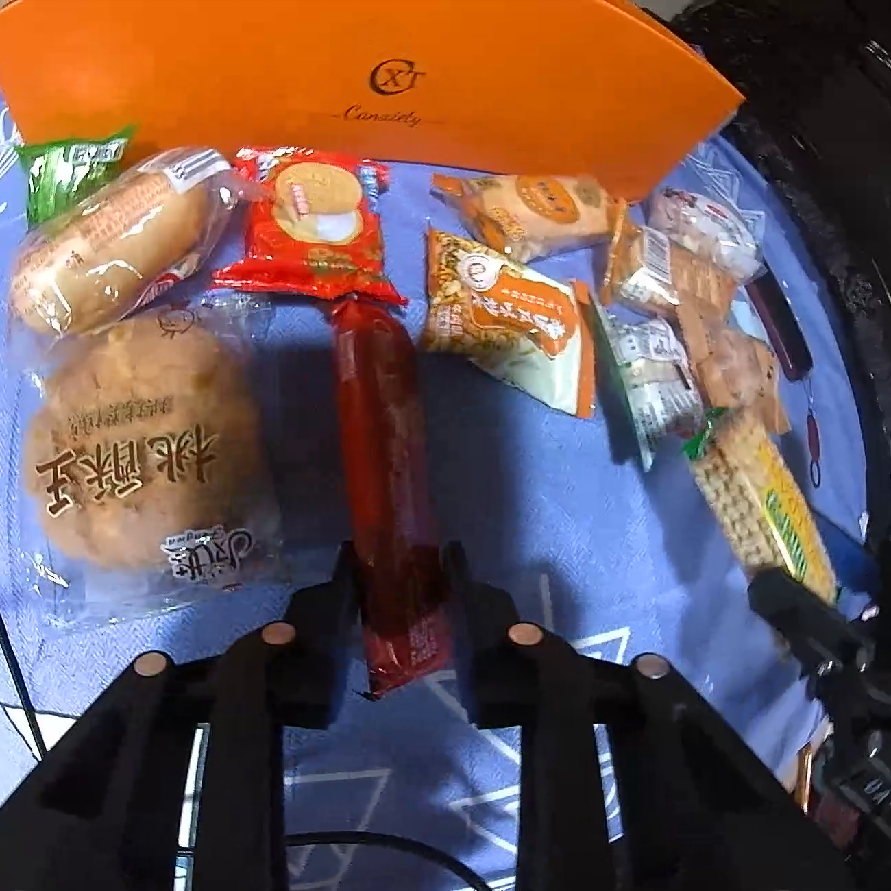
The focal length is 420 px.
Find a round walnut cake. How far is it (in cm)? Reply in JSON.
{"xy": [147, 446], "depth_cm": 9.4}
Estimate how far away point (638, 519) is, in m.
0.156
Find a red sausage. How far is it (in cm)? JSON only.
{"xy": [386, 439], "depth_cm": 11.4}
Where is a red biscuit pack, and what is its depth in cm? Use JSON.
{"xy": [311, 227], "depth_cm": 12.3}
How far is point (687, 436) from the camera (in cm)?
14.9
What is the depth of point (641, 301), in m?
0.168
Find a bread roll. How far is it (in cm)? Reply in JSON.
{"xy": [112, 240], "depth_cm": 8.4}
